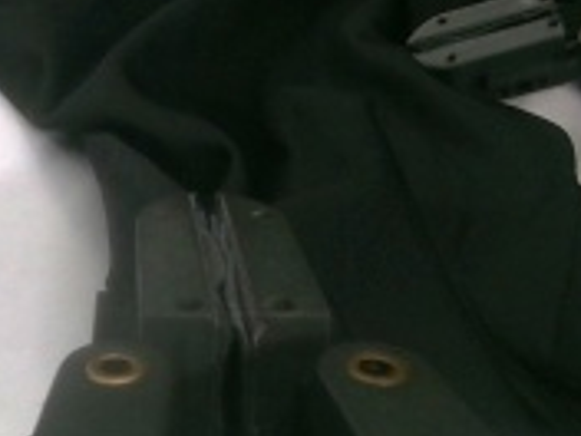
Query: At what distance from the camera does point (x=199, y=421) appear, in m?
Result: 0.081 m
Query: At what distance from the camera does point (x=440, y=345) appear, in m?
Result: 0.186 m
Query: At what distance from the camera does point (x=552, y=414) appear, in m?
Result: 0.194 m
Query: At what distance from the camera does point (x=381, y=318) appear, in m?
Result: 0.180 m
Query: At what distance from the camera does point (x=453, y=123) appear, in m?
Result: 0.217 m
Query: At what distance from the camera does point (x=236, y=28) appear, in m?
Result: 0.203 m
